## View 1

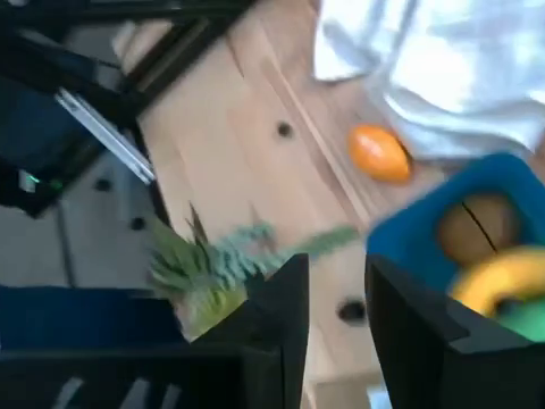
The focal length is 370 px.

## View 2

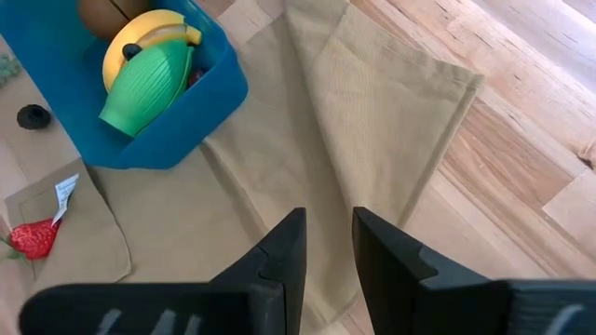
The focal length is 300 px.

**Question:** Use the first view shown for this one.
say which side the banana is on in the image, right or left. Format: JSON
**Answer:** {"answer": "right"}

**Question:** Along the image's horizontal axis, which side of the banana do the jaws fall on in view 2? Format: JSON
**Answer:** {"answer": "right"}

